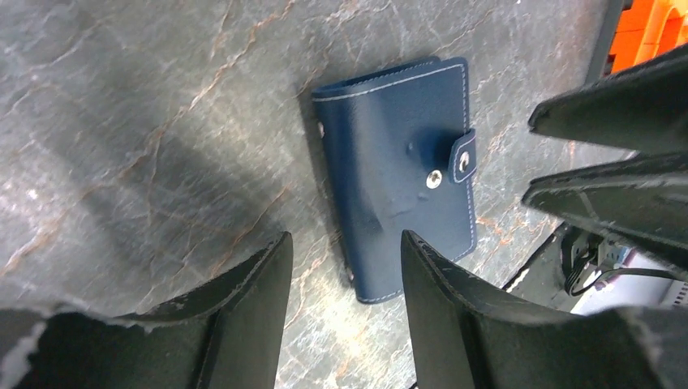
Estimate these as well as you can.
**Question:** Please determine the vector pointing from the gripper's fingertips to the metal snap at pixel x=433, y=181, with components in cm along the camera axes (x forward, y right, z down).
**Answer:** (2.0, 4.2, -2.5)

